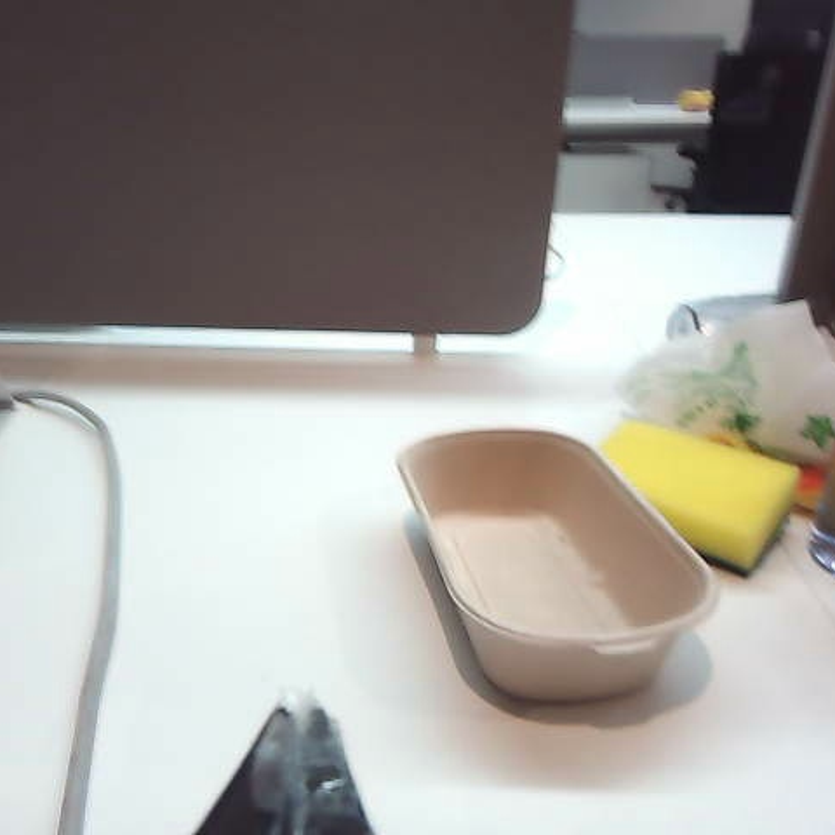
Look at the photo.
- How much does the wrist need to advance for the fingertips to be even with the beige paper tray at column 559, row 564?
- 0.250 m
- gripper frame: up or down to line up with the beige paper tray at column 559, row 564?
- Down
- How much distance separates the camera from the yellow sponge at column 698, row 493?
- 0.416 m
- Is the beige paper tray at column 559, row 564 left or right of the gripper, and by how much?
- 0.103 m right
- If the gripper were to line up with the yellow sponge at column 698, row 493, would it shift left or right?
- Right
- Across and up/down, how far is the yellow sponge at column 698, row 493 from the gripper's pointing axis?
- 0.176 m right, then 0.171 m down
